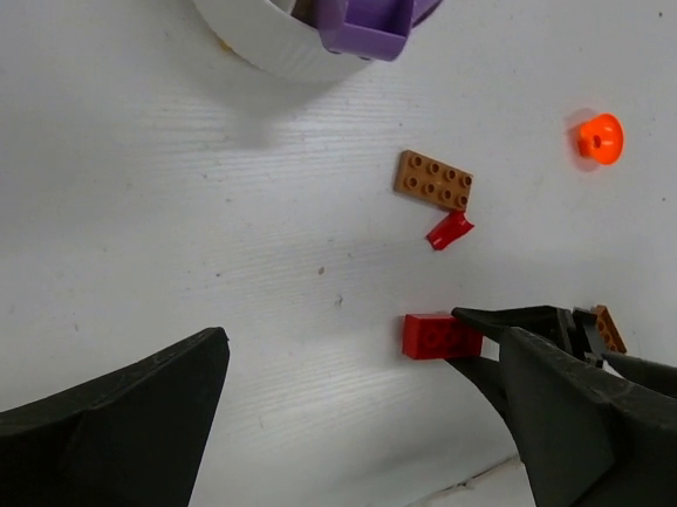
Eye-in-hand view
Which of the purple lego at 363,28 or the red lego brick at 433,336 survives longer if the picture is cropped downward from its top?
the red lego brick
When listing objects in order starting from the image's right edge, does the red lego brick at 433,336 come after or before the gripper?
before
